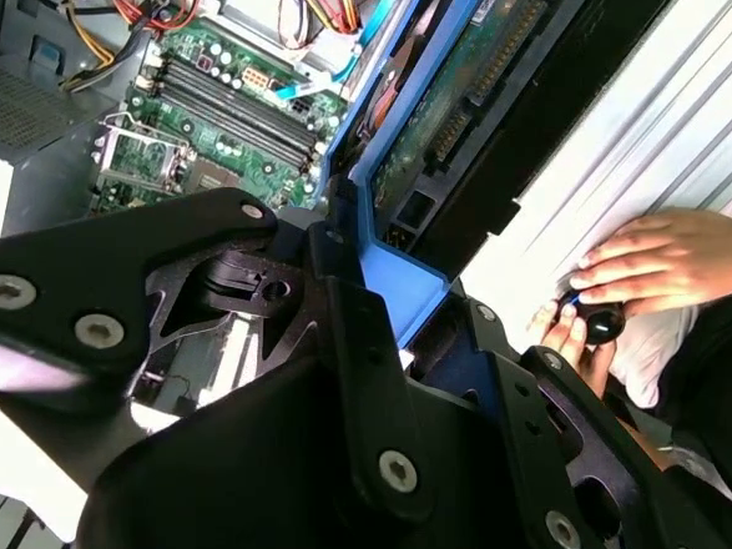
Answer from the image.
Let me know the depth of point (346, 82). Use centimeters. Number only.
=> 39.4
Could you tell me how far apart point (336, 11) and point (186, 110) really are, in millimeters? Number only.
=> 153
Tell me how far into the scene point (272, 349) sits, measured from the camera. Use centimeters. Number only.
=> 10.8
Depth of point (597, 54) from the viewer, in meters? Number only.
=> 0.104
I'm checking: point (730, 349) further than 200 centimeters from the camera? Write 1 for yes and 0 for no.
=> 0
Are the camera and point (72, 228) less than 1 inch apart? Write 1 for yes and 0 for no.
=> 0
